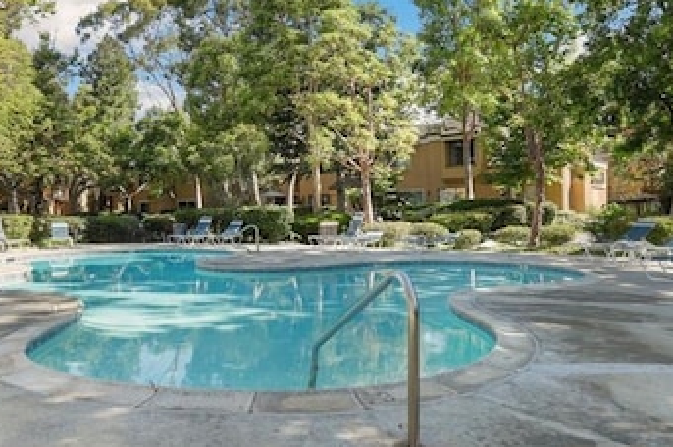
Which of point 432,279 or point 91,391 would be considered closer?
point 91,391

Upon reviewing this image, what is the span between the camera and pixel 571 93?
59.2 feet

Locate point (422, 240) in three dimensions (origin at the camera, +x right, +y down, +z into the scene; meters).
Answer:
(2.98, 0.57, 21.84)

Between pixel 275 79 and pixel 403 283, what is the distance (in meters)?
20.9

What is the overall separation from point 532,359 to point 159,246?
18.8 metres

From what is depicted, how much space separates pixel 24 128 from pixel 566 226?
84.8 ft

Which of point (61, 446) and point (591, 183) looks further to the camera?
point (591, 183)

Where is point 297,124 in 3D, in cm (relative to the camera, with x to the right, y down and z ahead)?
(-179, -442, 2728)

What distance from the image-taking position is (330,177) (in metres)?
41.1

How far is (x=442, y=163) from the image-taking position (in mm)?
36763

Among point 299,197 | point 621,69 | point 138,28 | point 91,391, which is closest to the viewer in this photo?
point 91,391

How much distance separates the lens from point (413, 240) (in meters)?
21.8

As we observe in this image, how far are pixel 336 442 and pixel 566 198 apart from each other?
3331cm

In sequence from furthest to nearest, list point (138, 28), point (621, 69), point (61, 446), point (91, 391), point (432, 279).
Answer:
point (138, 28), point (621, 69), point (432, 279), point (91, 391), point (61, 446)

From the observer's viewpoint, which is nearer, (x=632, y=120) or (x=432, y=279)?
(x=432, y=279)

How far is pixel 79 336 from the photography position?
25.8ft

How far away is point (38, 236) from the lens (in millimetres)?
24869

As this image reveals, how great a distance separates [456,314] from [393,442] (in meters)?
4.83

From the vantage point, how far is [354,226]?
2247 centimetres

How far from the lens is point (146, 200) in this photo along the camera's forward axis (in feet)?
148

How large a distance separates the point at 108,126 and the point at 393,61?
677 inches

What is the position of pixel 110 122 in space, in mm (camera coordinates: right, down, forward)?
(-12976, -5807, 34529)

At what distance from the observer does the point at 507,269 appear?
49.7ft
